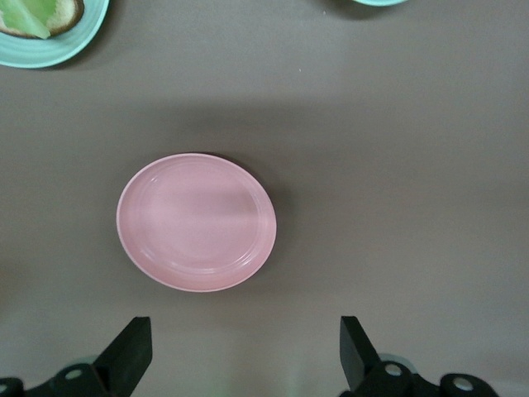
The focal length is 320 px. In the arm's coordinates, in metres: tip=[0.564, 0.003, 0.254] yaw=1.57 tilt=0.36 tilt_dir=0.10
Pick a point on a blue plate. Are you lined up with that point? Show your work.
Blue plate: at (19, 53)
Going straight down, the gripper lands at: (249, 161)
Gap right in the picture: about -0.230 m
Gap up in the picture: about 0.127 m
Picture right, in the arm's axes = (cos(yaw), sin(yaw)) = (cos(1.57), sin(1.57)) = (0.001, 1.000)
Picture up, in the arm's axes = (-sin(yaw), cos(yaw)) = (-1.000, 0.001)
Move = gap right * picture right + gap up * picture up = -0.230 * (0.001, 1.000) + 0.127 * (-1.000, 0.001) = (-0.127, -0.230) m
Goal = tip + move = (0.564, 0.003) + (-0.127, -0.230) = (0.437, -0.227) m
Distance to move = sqrt((-0.127)^2 + (-0.230)^2) = 0.263 m
Lined up (within 0.02 m)? 0.263 >= 0.02, so no
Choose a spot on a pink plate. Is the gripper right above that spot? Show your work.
Pink plate: at (195, 218)
Going straight down, the gripper lands at: (249, 161)
Gap right in the picture: about -0.074 m
Gap up in the picture: about -0.073 m
Picture right, in the arm's axes = (cos(yaw), sin(yaw)) = (cos(1.57), sin(1.57)) = (0.001, 1.000)
Picture up, in the arm's axes = (-sin(yaw), cos(yaw)) = (-1.000, 0.001)
Move = gap right * picture right + gap up * picture up = -0.074 * (0.001, 1.000) + (-0.073) * (-1.000, 0.001) = (0.073, -0.074) m
Goal = tip + move = (0.564, 0.003) + (0.073, -0.074) = (0.637, -0.071) m
Distance to move = sqrt(0.073^2 + (-0.074)^2) = 0.104 m
Lined up (within 0.02 m)? 0.104 >= 0.02, so no
